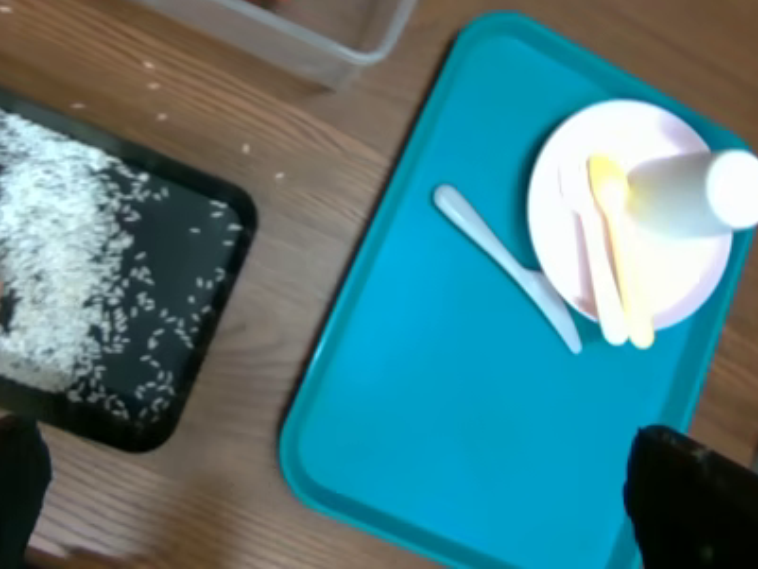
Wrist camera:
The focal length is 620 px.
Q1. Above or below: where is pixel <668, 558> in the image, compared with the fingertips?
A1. below

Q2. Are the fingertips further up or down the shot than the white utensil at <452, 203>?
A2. down

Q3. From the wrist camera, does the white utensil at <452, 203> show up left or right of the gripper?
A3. right

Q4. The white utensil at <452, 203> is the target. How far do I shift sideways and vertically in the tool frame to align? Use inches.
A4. right: 3.4, down: 4.6

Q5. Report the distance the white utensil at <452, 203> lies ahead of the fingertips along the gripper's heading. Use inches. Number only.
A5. 14.3

